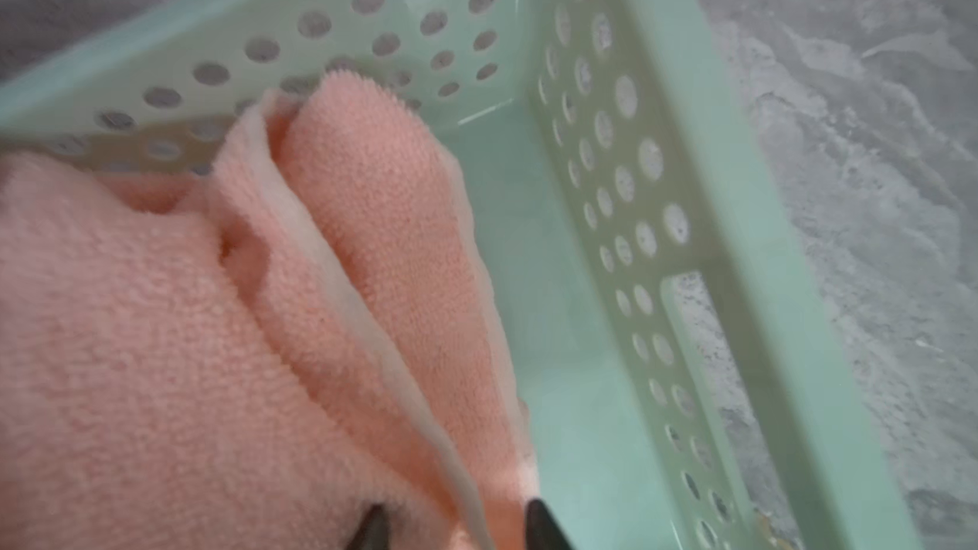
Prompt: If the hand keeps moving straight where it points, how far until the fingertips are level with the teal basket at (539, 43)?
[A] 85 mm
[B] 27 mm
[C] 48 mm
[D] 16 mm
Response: [A] 85 mm

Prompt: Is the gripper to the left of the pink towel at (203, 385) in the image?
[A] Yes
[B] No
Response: [B] No

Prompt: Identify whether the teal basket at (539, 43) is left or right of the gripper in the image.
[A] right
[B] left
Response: [A] right

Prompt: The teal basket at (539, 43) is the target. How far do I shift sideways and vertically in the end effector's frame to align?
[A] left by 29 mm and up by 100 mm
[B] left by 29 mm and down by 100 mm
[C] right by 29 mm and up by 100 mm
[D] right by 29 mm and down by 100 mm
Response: [C] right by 29 mm and up by 100 mm

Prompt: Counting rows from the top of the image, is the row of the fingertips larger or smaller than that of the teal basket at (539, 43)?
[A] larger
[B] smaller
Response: [A] larger

